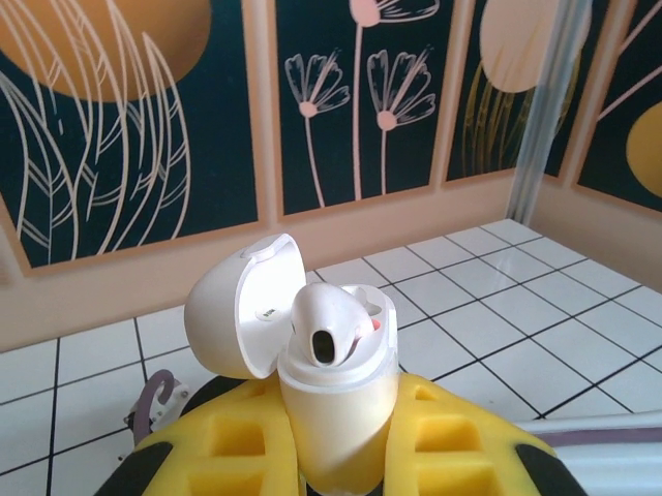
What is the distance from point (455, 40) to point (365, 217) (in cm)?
33.3

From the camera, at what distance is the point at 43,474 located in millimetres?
403

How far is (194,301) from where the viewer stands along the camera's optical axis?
74 mm

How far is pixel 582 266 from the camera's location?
2.487ft

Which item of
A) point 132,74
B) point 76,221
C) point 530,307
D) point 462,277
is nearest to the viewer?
point 132,74

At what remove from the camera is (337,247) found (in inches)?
29.61

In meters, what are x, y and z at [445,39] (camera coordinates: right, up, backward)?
(0.191, 0.347, -0.668)

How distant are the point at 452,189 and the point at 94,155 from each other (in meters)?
0.637

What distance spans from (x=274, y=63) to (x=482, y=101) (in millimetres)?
424

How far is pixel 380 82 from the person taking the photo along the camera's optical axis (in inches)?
25.40

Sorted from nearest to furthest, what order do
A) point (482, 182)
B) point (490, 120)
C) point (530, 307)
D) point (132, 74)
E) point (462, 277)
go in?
1. point (132, 74)
2. point (530, 307)
3. point (462, 277)
4. point (490, 120)
5. point (482, 182)

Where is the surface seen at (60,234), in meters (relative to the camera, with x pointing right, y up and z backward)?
(-0.344, 0.021, -0.519)

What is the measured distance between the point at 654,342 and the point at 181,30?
761 mm

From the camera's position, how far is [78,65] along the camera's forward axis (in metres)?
0.452

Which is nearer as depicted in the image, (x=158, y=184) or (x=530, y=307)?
(x=158, y=184)

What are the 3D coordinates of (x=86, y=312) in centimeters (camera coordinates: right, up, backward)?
(-34.6, -8.9, -57.9)

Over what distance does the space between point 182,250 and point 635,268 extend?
81.4 cm

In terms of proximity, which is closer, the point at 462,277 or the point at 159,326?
the point at 159,326

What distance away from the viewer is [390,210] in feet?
2.547

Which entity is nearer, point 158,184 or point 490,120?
point 158,184

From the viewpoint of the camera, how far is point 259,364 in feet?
0.242

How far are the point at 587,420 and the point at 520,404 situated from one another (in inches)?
10.88

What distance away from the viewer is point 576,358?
1.812 ft
